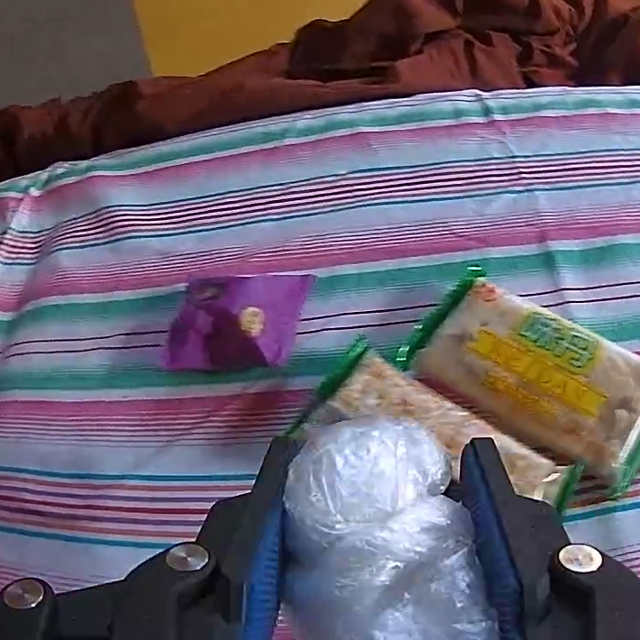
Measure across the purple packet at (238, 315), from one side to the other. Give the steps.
Real span ≈ 4.2 cm
Opposite edges: (238, 276), (238, 370)
Span in pixels = 370 − 276 = 94 px
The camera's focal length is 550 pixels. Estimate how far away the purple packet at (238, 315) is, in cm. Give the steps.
Depth = focal length × real span / span in pixels = 550 × 4.2 / 94 = 24.6 cm
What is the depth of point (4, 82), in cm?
80.9
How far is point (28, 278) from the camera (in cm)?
31.8
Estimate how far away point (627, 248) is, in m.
0.273
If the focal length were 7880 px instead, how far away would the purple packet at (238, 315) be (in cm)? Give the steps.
Depth = focal length × real span / span in pixels = 7880 × 4.2 / 94 = 352.1 cm
